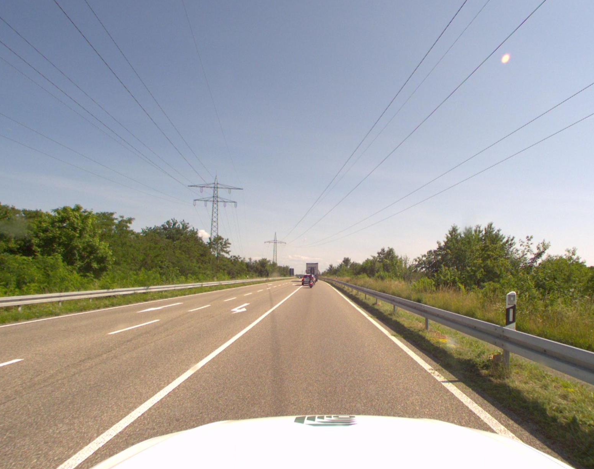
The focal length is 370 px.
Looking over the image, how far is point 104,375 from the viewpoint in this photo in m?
5.68

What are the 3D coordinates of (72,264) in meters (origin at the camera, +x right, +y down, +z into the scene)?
(-15.89, 2.22, 27.63)

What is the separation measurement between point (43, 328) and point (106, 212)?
92.2ft

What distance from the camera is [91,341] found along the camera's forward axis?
8.70 meters

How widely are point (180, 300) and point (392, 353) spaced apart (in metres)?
17.6

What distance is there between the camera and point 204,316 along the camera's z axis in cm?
1374

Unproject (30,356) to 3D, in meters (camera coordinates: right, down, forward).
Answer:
(-5.07, 2.32, 7.25)

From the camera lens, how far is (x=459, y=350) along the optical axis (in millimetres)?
6499

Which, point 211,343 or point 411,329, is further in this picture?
point 411,329

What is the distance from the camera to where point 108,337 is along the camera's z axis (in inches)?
366

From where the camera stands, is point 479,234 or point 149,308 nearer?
point 149,308

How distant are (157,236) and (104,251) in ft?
95.6

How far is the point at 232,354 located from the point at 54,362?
3087 millimetres

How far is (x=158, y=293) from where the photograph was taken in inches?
918

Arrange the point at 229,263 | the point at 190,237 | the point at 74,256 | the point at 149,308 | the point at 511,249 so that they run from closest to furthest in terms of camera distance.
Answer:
the point at 149,308 < the point at 74,256 < the point at 511,249 < the point at 190,237 < the point at 229,263

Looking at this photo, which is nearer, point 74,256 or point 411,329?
point 411,329

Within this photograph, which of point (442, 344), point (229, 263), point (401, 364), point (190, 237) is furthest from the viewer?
point (229, 263)

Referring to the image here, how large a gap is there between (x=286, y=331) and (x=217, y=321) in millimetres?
3308

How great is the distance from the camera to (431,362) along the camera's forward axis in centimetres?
601

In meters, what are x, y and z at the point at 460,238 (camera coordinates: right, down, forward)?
(18.52, 0.55, 41.14)

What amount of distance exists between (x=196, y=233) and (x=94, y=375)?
67.1 m

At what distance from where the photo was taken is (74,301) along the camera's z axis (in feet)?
55.1

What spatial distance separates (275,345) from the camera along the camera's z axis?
7.81 meters
